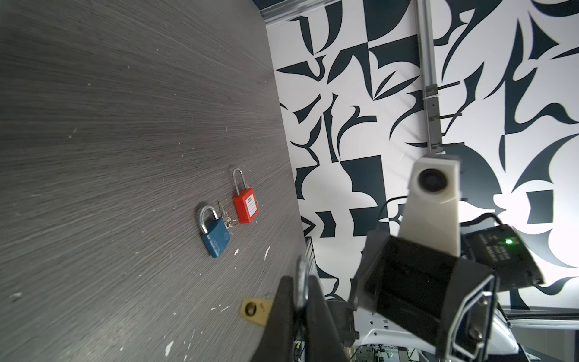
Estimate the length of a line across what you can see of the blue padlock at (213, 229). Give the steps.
Physical size ≈ 3.3 cm
Endpoints: (201, 235), (225, 225)
Size in pixels = √((225 - 201)² + (235 - 225)²) = 26 px
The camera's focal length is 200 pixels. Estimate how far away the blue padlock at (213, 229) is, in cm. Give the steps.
Depth = focal length × physical size / size in pixels = 200 × 3.3 / 26 = 25.4 cm
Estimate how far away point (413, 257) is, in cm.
17.8
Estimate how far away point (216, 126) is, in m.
0.321
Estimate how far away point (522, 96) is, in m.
0.549
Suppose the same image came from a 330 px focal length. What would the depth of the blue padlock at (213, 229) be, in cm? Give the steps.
Depth = focal length × physical size / size in pixels = 330 × 3.3 / 26 = 41.9 cm
